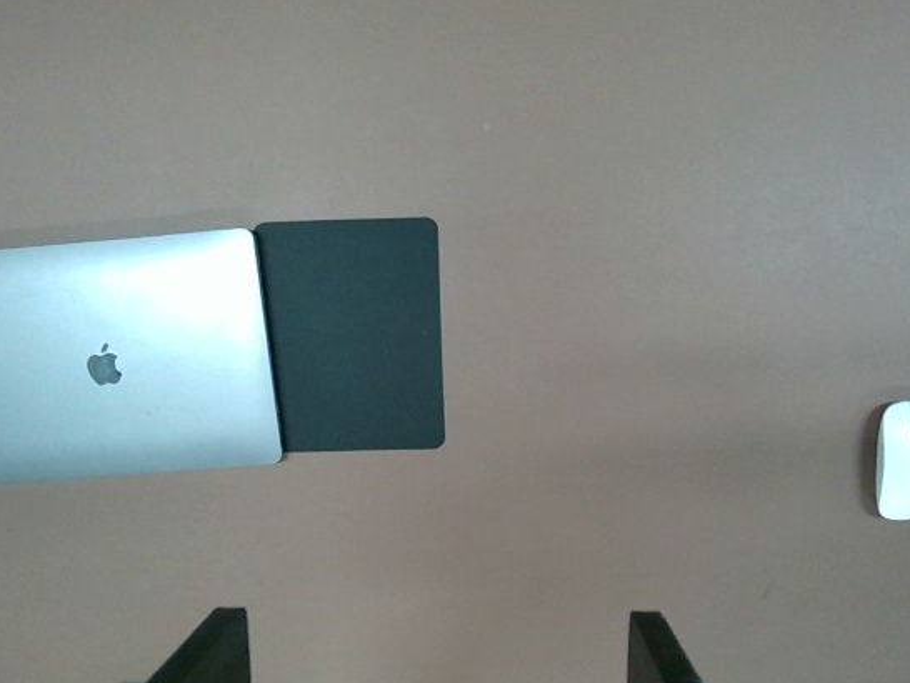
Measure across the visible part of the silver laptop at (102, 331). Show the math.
True size ≈ 20.9 cm
Edge pixels: (95, 241), (115, 473)
Size in the image = √((115 - 95)² + (473 - 241)²) = 233 px
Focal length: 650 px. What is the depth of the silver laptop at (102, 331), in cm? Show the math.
Depth = focal length · true size / size in the image = 650 · 20.9 / 233 = 58.3 cm
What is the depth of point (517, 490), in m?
0.603
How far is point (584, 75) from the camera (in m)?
0.546
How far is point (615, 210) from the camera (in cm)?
56.4
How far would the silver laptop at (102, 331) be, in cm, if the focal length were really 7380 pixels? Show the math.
Depth = focal length · true size / size in the image = 7380 · 20.9 / 233 = 662.0 cm
